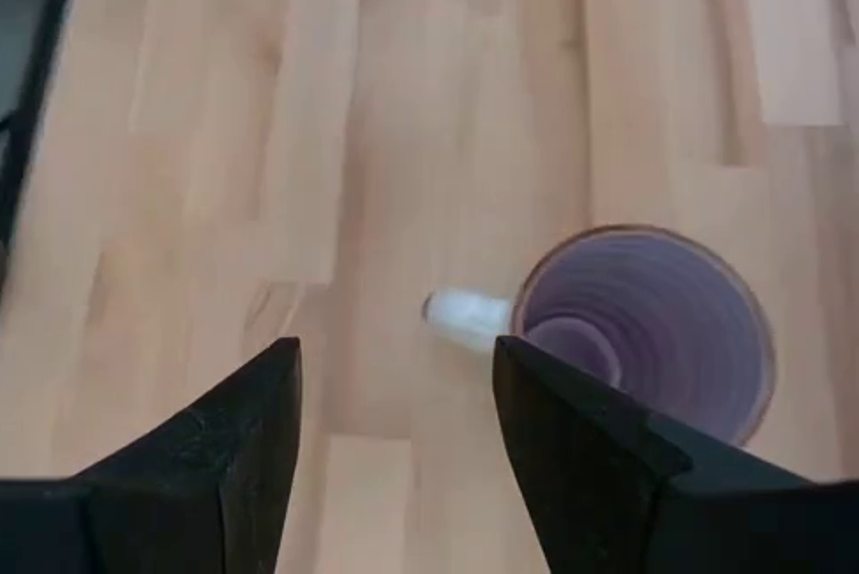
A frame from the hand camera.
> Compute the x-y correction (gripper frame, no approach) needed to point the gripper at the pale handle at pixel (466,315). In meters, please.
right 0.034 meters, down 0.042 meters
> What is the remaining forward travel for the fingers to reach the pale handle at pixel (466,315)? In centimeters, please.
10.4 centimeters
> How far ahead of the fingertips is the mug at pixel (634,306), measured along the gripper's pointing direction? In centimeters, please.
12.5 centimeters
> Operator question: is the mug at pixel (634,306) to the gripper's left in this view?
no
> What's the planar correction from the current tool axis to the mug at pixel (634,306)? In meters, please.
right 0.110 meters, down 0.048 meters
